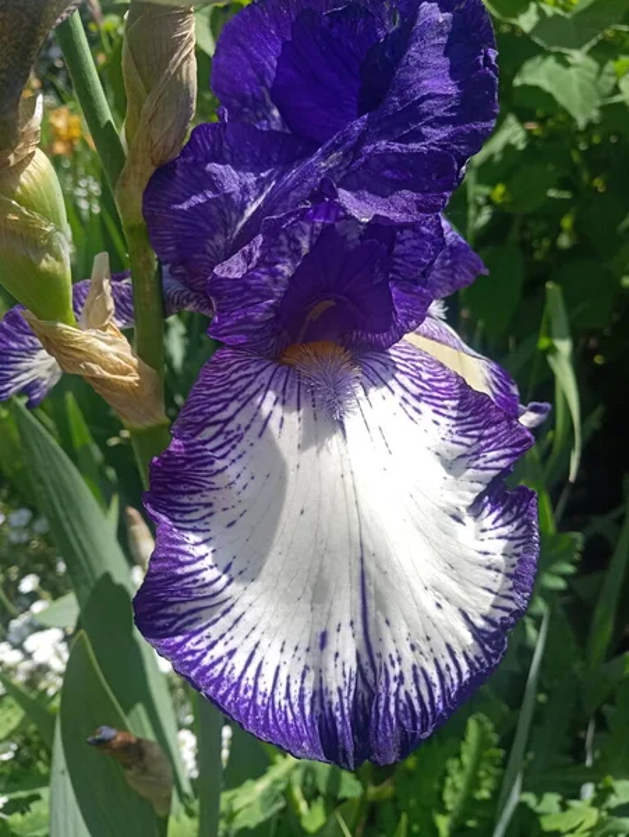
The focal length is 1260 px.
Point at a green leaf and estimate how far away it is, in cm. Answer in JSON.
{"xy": [99, 589], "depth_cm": 33.3}
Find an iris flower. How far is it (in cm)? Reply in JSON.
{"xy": [336, 500], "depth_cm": 23.9}
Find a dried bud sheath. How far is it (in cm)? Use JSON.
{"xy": [103, 355], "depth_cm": 24.1}
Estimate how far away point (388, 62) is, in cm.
24.5
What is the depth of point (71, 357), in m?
0.239
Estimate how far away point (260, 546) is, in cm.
23.4
